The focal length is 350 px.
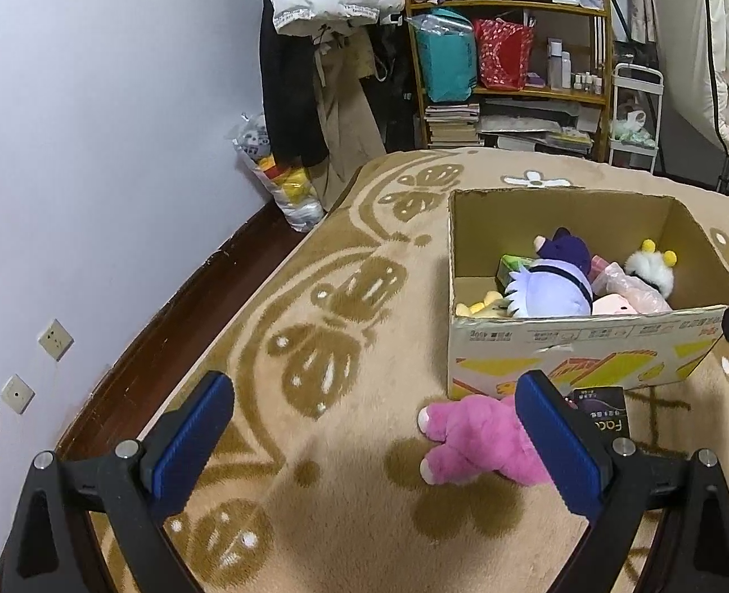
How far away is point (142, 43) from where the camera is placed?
65.3 cm

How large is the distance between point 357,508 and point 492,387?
5.29 inches

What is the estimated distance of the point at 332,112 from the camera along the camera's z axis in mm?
1059

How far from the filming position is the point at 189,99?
34.63 inches

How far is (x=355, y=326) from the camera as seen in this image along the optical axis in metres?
0.35

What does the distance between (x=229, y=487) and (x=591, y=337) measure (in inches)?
11.72

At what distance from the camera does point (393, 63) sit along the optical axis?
3.561ft

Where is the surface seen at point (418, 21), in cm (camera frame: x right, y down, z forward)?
(16.7, -86.9, 83.8)

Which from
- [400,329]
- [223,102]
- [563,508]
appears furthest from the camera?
[223,102]

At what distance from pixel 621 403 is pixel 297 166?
1146mm

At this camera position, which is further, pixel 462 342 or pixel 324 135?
pixel 324 135

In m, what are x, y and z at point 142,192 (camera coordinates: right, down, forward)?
(-0.664, -0.297, 0.847)

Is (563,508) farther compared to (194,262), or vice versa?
(194,262)

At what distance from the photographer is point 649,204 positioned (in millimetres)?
243

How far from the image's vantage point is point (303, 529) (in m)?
0.21

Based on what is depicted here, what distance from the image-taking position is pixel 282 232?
138.9cm

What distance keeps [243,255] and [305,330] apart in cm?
101.1
